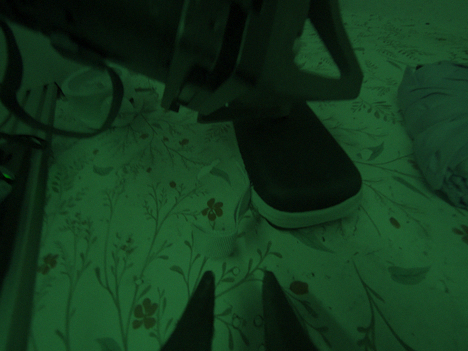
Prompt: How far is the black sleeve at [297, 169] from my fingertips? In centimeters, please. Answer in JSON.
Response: {"answer_cm": 7.9}

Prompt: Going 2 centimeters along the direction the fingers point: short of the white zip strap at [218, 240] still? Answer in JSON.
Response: {"answer": true}

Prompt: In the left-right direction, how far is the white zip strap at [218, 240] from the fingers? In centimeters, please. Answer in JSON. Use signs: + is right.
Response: {"right_cm": -1.4}

